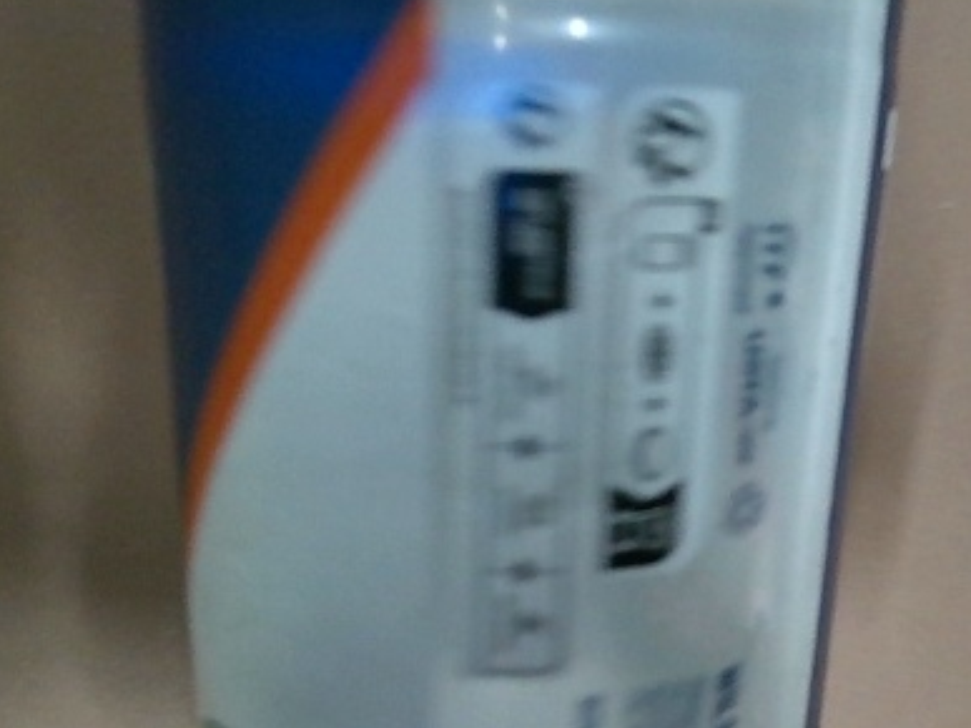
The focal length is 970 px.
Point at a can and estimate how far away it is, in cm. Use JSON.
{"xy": [520, 89], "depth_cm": 7.9}
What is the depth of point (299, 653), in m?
0.092
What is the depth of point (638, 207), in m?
0.085
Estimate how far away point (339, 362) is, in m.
0.084
